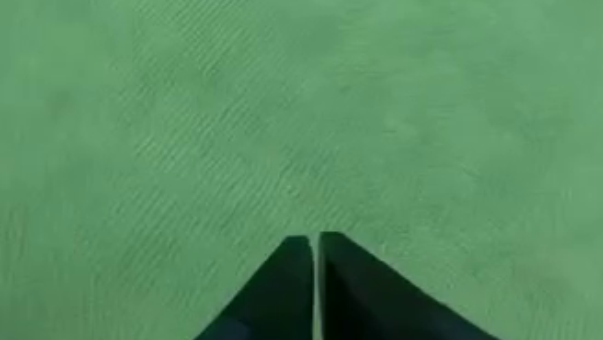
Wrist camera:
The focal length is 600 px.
Please estimate how far point (580, 111) lies from point (556, 34). (in metres)
=> 0.03 m
How far off is point (217, 46) from whoever took this picture? (in metres)
=> 0.19 m
Need the closer of point (580, 111) and point (228, 289) to the camera.
=> point (228, 289)
Distance, point (217, 46) to point (296, 83)? (in metres)
=> 0.03 m
For this photo, is point (556, 34) or point (239, 214) closer to the camera?
=> point (239, 214)
So how far away from us is point (296, 83) in this picture? (in metres)
=> 0.19 m
how far away is point (247, 195) from the camera in this shot
(in metres)
=> 0.17 m
